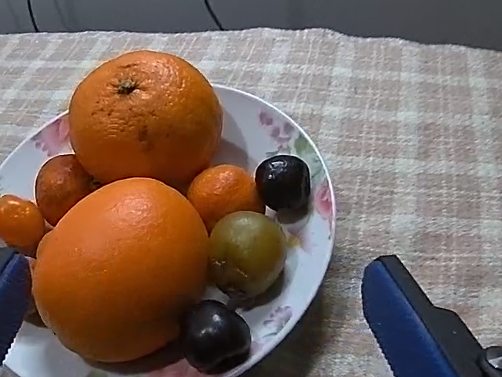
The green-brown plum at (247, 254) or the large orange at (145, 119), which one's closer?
green-brown plum
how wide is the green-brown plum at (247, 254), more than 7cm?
no
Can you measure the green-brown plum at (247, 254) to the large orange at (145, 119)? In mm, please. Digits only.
72
